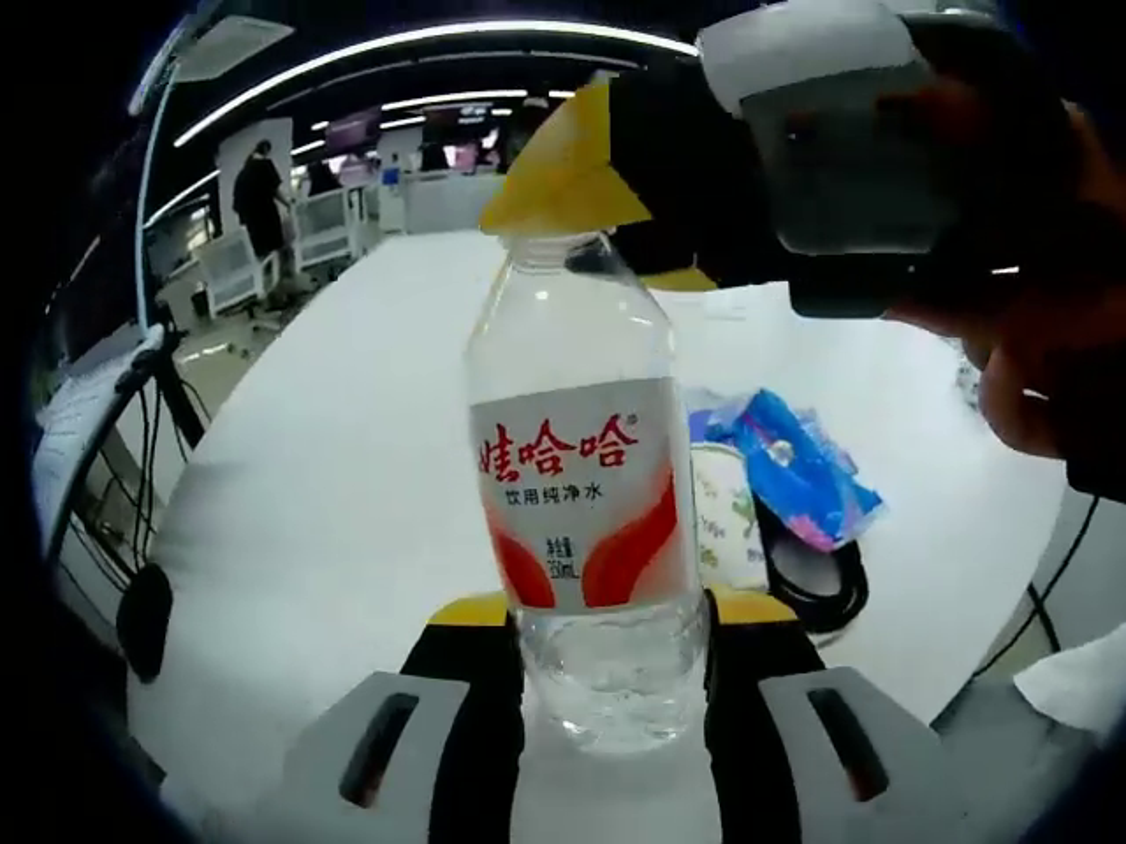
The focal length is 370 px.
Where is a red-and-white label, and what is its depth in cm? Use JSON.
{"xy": [576, 466], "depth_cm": 7.6}
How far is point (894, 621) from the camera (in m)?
0.185
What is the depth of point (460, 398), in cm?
32.8
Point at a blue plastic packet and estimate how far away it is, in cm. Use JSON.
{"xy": [799, 470], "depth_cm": 24.4}
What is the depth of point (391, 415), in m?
0.300
